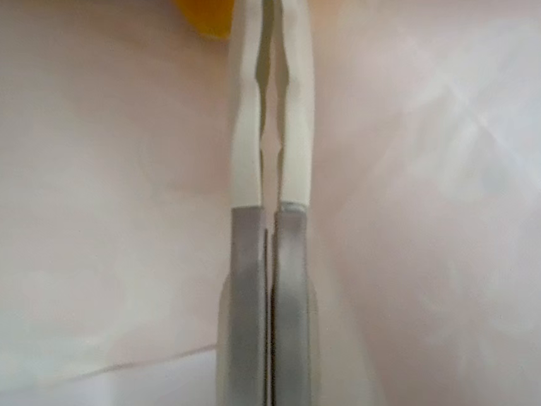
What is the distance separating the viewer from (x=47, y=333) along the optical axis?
159 millimetres

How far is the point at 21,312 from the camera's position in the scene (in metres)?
0.15

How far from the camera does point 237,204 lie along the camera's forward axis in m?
0.08

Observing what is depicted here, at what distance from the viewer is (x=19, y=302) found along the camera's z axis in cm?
15.6
